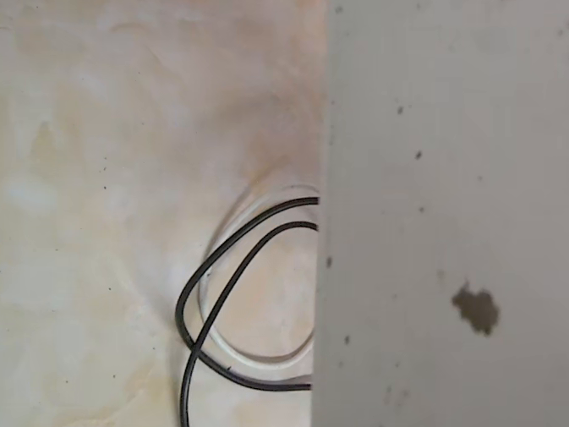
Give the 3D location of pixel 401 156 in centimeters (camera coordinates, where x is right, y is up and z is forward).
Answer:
(1.4, 0.6, 6.8)

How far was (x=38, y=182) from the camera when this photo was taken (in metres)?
0.257

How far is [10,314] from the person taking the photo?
0.247 metres

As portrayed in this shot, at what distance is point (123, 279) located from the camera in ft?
0.910

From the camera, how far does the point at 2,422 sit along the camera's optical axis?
243 mm

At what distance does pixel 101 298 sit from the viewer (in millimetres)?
270

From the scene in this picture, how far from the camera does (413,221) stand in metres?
0.066

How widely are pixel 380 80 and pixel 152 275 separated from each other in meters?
0.230

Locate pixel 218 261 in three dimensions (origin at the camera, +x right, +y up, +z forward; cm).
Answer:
(-2.8, -2.1, 31.2)

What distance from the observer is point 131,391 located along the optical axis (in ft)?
0.904

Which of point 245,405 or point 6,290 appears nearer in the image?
point 6,290

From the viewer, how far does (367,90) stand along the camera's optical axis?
71mm

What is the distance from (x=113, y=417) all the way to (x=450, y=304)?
0.232 metres

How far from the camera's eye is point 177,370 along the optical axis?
0.292 m

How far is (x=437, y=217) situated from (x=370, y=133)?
1.3 cm

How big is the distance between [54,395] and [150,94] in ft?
0.403

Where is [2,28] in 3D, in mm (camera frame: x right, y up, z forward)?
(-99, 67, 253)

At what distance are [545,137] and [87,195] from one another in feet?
0.776

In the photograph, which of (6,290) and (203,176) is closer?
(6,290)
